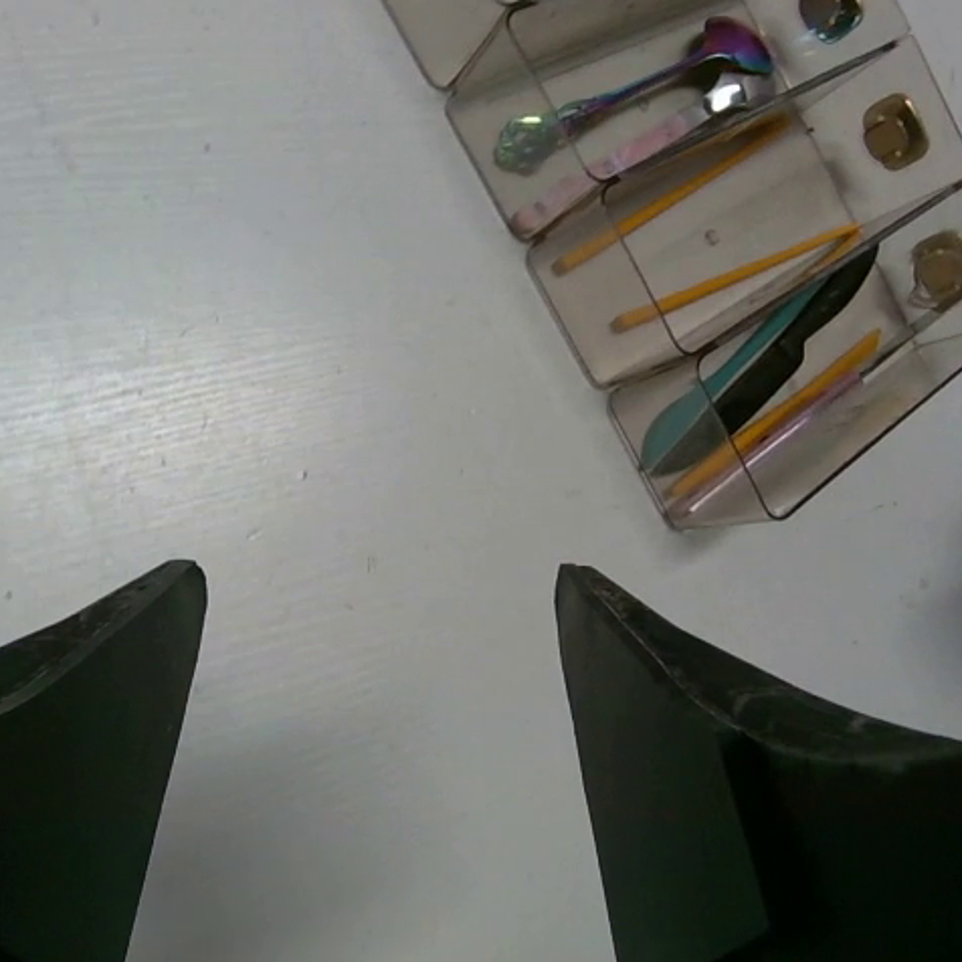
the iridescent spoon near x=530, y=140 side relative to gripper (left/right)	right
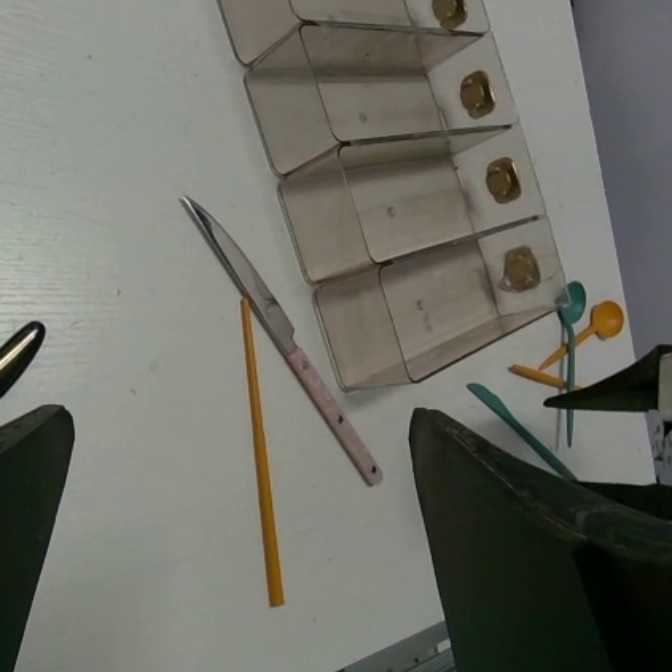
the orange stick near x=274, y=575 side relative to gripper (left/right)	right
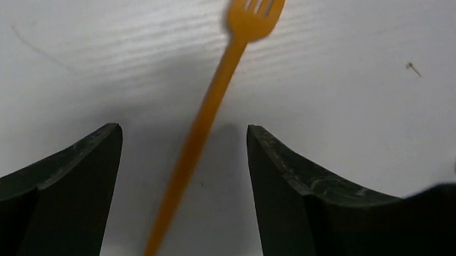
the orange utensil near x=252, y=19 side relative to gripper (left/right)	right
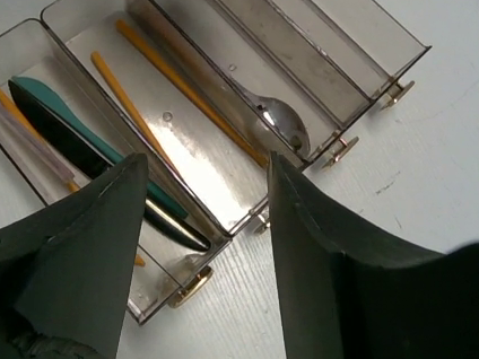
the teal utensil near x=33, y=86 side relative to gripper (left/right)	left
